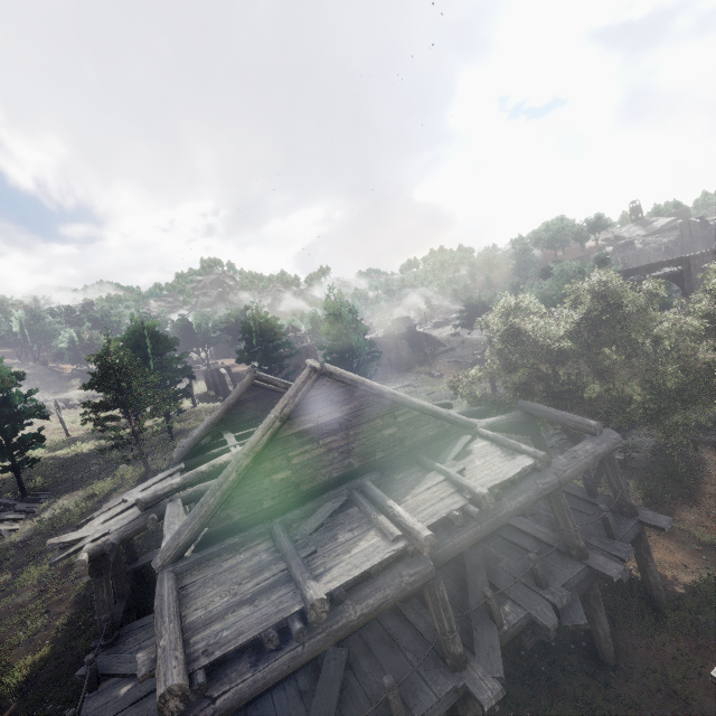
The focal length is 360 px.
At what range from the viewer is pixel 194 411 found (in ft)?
137

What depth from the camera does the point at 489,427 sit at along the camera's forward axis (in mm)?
11125

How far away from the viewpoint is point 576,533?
878 cm

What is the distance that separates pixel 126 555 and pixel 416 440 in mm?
12920

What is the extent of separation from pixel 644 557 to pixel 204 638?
1128cm

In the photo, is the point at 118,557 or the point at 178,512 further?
the point at 118,557

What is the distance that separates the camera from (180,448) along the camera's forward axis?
18.9 metres

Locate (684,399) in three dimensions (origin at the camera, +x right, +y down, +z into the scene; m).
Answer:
(11.58, 1.49, 12.71)

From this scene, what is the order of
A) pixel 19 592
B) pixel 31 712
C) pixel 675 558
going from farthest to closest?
pixel 19 592 → pixel 675 558 → pixel 31 712

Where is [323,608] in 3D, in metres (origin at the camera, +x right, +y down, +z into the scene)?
(-0.57, 4.20, 6.01)

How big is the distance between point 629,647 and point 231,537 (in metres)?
10.4

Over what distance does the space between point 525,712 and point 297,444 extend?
817 cm

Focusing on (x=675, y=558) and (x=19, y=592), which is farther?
(x=19, y=592)

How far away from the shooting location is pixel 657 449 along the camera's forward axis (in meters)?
17.3

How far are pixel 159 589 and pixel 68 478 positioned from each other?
27851 mm

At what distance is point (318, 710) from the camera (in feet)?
21.8

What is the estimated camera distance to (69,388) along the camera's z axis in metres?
67.5

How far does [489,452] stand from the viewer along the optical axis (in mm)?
9664

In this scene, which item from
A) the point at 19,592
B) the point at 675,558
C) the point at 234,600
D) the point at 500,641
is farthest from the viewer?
the point at 19,592

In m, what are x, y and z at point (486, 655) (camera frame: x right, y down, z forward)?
(2.49, 5.79, 6.97)

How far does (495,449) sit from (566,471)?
173 cm

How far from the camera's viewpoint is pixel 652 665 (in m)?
8.71
